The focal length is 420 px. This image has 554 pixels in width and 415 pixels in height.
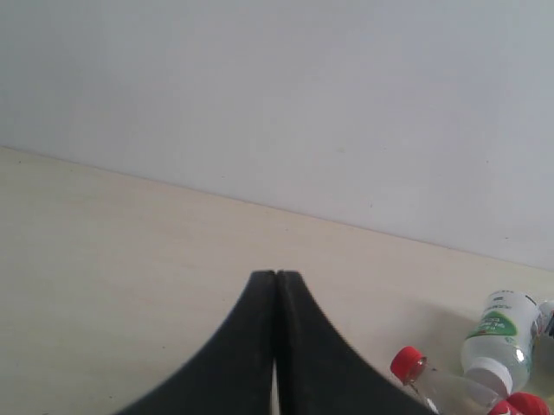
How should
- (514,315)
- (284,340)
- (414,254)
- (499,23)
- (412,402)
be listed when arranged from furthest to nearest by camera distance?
(414,254)
(499,23)
(514,315)
(284,340)
(412,402)

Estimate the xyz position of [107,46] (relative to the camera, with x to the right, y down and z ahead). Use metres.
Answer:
(-0.235, -0.200, 0.603)

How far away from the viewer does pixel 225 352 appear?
0.249ft

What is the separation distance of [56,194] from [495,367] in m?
0.554

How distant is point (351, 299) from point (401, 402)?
48.2 cm

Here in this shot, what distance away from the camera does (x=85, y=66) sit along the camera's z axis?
0.614 m

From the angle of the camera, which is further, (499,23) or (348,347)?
(499,23)

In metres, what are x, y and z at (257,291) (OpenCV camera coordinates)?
(-0.004, 0.024, 0.100)

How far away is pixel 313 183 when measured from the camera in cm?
69.6

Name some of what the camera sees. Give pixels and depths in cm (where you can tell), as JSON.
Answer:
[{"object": "red-capped bottle", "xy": [408, 364]}, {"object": "green-labelled bottle", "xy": [497, 342], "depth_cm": 42.0}]

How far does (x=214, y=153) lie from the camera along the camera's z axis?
2.206ft

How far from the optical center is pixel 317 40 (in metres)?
0.601

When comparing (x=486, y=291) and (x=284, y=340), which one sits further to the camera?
(x=486, y=291)

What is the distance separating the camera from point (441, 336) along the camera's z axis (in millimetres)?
505

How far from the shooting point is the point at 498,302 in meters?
0.505

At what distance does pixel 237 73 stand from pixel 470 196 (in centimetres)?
42.8

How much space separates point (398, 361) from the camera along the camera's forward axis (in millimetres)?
411

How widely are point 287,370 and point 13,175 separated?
2.088 ft
